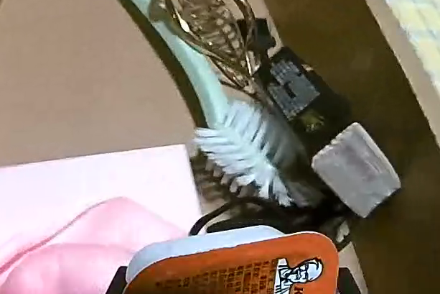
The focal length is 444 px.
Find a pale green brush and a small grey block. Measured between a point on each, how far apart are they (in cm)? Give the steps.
Pale green brush: pixel (228, 126), depth ≈ 21.7 cm
Small grey block: pixel (355, 170), depth ≈ 18.8 cm
Offset in the image plane ≈ 6.0 cm
Depth offset = 21.7 - 18.8 = 2.9 cm
Straight-line distance = √(offset in the image plane² + depth offset²) = √(6.0² + 2.9²) = 6.7 cm
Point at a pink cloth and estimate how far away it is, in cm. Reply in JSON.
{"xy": [35, 276], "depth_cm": 13.3}
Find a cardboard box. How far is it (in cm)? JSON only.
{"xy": [331, 1], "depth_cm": 23.3}
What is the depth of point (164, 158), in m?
0.191
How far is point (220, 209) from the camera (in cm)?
20.5
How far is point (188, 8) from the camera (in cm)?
26.1
